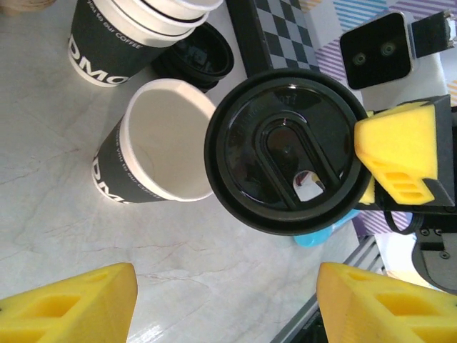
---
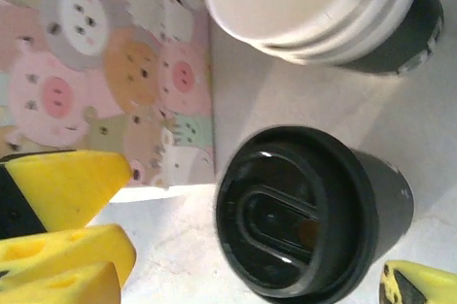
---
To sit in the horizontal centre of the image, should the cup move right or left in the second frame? Left
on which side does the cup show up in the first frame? Left
